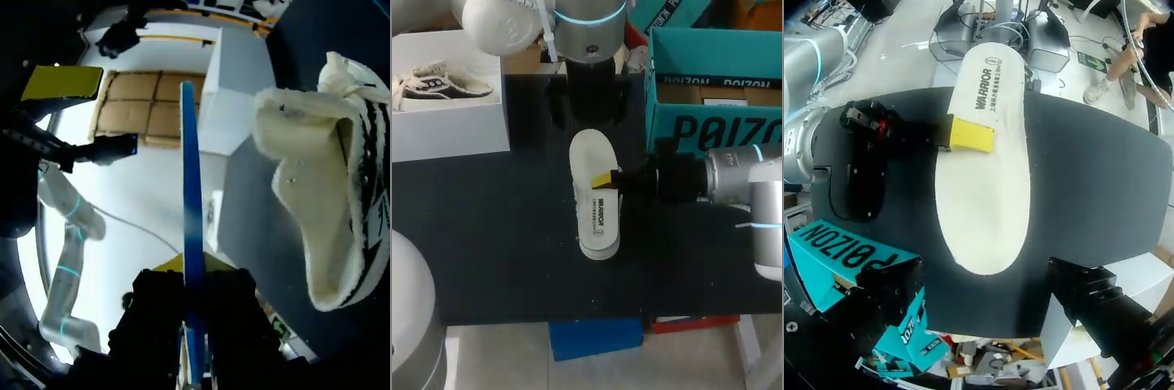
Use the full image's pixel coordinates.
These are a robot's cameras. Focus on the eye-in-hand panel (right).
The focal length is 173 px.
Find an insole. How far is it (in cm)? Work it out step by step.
Location: (982, 163)
Opposite edges: (937, 158), (1028, 158)
Span in pixels = 1028 - 937 = 91 px
True span ≈ 7.9 cm
Distance from the camera = focal length × true span / span in pixels = 173 × 7.9 / 91 = 15.0 cm
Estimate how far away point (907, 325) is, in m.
0.251
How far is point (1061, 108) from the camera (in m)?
0.293
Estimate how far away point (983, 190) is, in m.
0.145
